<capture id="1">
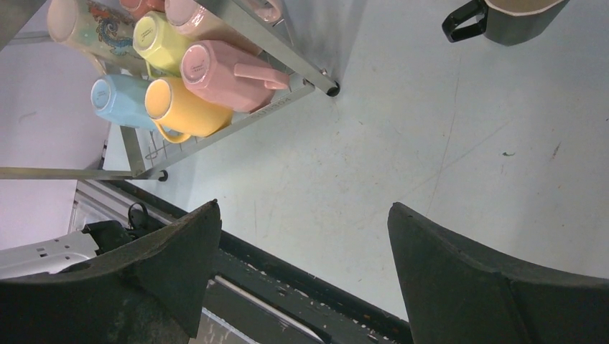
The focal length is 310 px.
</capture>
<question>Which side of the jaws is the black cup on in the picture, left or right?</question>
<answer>right</answer>
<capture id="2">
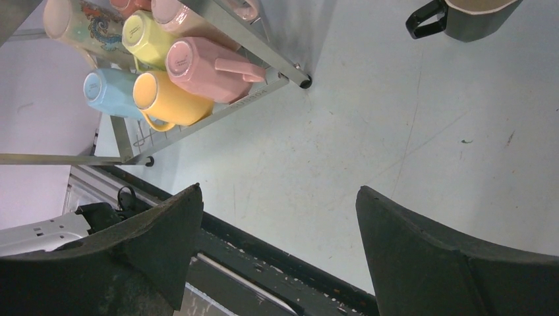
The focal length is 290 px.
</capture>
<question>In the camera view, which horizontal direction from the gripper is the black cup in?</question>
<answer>right</answer>
